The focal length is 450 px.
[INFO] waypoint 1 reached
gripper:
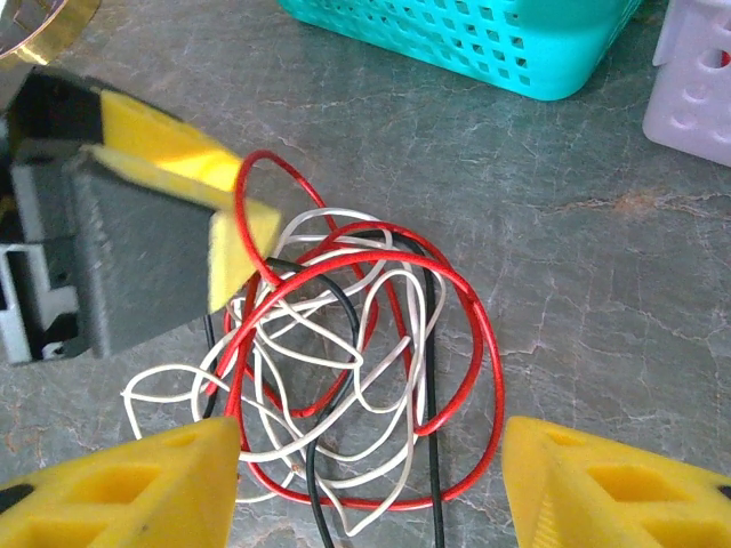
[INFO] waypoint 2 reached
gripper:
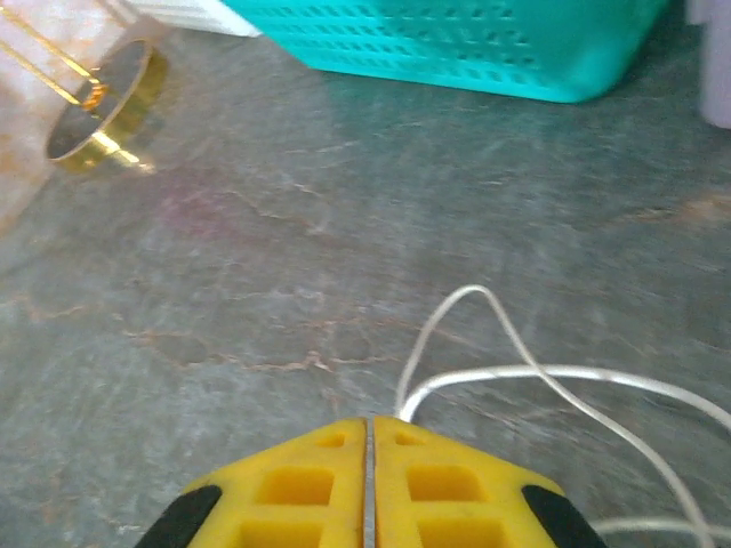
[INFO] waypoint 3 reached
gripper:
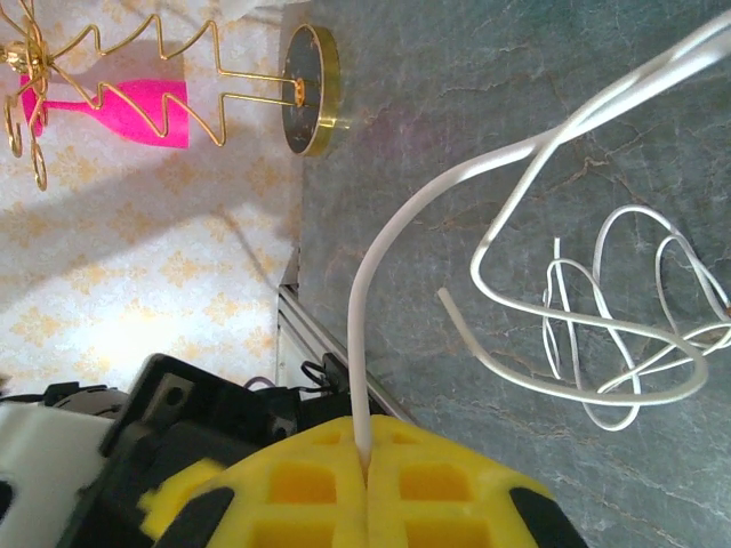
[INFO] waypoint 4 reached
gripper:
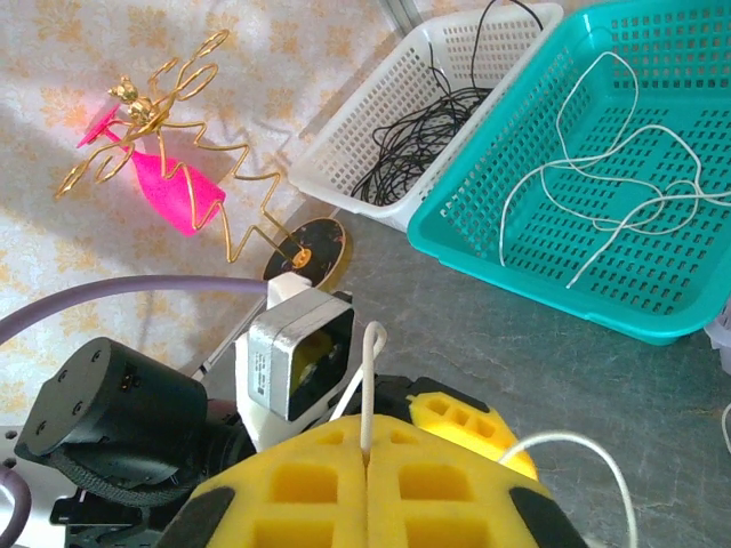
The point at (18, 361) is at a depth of 0.60 meters.
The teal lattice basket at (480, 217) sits 0.48 meters from the camera.
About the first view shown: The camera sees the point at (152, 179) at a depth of 0.12 meters.
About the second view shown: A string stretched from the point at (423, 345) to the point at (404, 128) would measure 0.11 meters.
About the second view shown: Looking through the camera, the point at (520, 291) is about 0.16 meters away.
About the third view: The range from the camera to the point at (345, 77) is 0.49 meters.
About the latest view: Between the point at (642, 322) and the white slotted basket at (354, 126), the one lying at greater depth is the white slotted basket at (354, 126).
